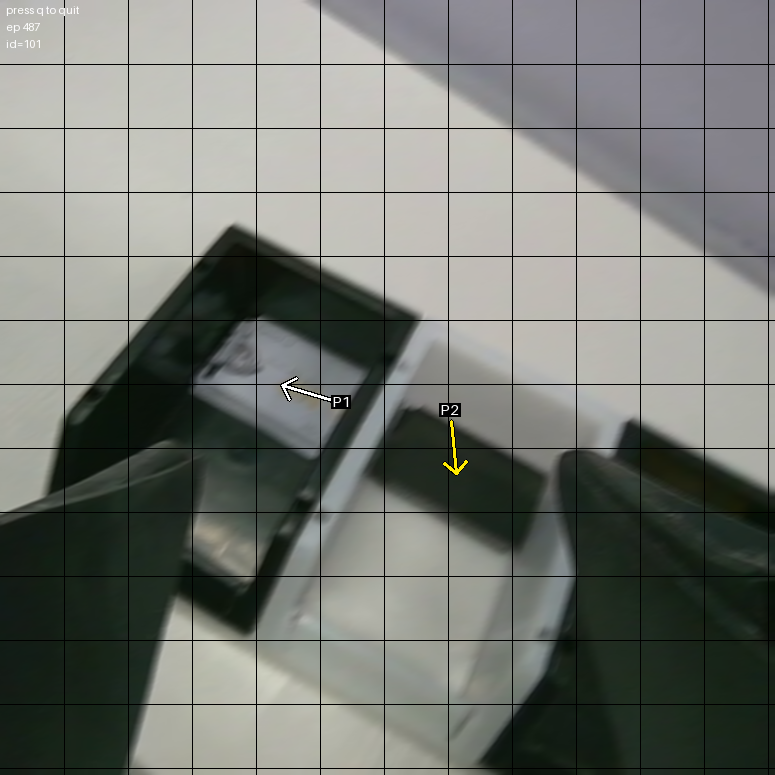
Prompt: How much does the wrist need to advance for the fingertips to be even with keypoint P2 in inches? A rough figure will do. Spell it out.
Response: Five inches.

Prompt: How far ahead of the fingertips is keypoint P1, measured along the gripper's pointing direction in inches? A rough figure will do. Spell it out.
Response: Six inches.

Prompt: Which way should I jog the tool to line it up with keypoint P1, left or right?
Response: Left.

